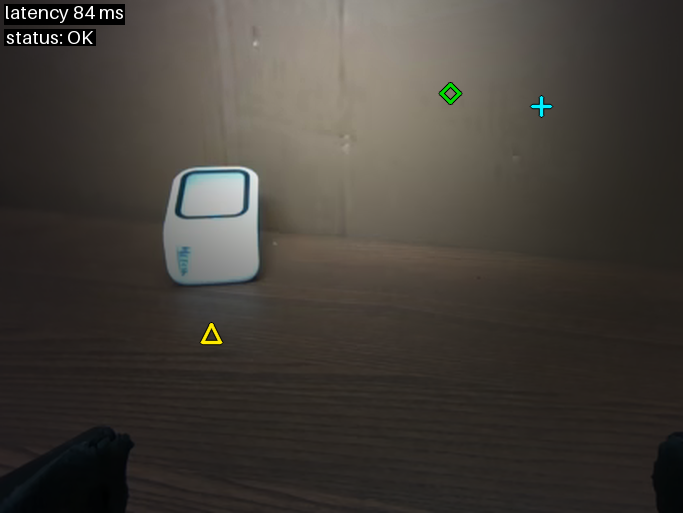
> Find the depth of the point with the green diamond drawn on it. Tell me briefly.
Approximately 0.556 m.
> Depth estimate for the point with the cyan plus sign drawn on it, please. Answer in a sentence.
I'd estimate 0.535 m.
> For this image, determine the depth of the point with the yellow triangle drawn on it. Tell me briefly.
0.468 m, roughly.
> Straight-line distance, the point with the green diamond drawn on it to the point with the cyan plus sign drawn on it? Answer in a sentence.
The distance is about 0.097 m.
